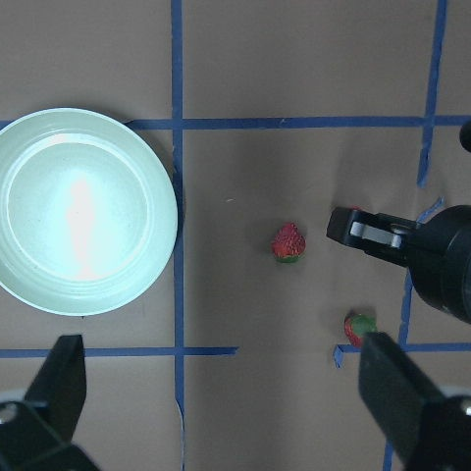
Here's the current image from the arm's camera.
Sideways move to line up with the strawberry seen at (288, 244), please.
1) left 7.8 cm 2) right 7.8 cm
2
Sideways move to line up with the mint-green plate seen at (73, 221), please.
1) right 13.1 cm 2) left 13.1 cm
2
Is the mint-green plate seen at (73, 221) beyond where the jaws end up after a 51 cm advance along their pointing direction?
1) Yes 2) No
2
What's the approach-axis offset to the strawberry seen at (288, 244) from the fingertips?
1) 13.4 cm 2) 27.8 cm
2
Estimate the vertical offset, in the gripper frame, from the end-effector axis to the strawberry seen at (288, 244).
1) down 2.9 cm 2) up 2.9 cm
1
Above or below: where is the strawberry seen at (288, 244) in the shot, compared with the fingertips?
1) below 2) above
2
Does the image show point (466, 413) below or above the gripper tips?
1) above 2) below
2
